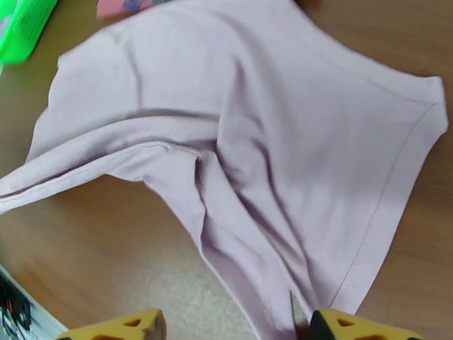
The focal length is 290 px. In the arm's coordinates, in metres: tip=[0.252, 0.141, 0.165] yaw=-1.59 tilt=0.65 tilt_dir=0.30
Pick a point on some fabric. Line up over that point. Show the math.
Fabric: pixel (283, 144)
Spot straight below the gripper: (290, 253)
Gap right in the picture ~ -0.005 m
Gap up in the picture ~ 0.095 m
Picture right, in the arm's axes = (cos(yaw), sin(yaw)) = (cos(-1.59), sin(-1.59)) = (-0.019, -1.000)
Picture up, in the arm's axes = (-sin(yaw), cos(yaw)) = (1.000, -0.019)
Move = gap right * picture right + gap up * picture up = -0.005 * (-0.019, -1.000) + 0.095 * (1.000, -0.019) = (0.095, 0.003) m
Goal = tip + move = (0.252, 0.141) + (0.095, 0.003) = (0.347, 0.144) m
Length of the move = sqrt(0.095**2 + 0.003**2) = 0.095 m
Already lined up (within 0.02 m)? 0.095 >= 0.02, so no
